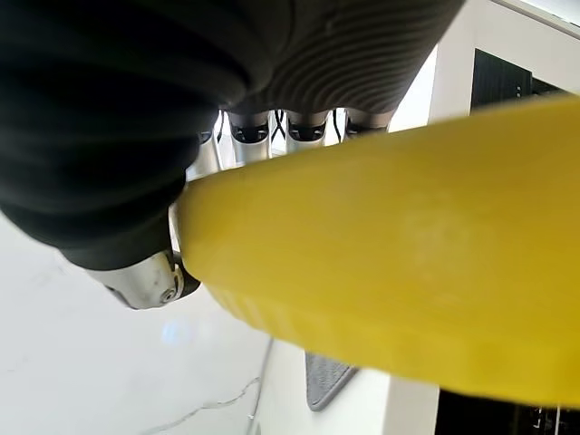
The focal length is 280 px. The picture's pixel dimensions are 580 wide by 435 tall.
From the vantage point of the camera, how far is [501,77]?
335 mm

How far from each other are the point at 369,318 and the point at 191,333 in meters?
0.738

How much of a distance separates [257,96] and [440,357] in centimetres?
7.6

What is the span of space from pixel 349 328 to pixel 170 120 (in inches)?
2.41

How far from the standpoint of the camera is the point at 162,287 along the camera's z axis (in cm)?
9.3

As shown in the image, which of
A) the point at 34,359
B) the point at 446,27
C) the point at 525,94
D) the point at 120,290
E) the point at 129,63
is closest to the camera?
the point at 129,63

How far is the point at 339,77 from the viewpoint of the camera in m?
0.067

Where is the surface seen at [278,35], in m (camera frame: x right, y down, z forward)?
(0.000, -0.034, 0.049)

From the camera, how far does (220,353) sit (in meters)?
0.726

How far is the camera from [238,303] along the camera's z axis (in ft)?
0.283

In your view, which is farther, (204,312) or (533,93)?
(204,312)

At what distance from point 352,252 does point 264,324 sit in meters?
0.040

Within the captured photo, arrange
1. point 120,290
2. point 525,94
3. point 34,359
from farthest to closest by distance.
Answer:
point 34,359, point 525,94, point 120,290

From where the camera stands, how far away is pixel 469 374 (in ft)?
0.204

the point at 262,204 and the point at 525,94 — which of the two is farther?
the point at 525,94

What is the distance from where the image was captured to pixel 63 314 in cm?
69.0

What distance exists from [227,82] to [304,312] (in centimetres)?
5.6

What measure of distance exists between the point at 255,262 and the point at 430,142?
49 mm

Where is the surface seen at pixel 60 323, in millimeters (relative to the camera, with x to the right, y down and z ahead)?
(-519, 217, 685)

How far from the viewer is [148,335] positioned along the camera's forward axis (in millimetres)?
709

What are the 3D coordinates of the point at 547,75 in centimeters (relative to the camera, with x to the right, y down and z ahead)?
(35.8, -20.8, 37.4)

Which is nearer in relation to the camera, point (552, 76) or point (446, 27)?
point (446, 27)

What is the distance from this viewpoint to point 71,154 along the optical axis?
4.9 cm
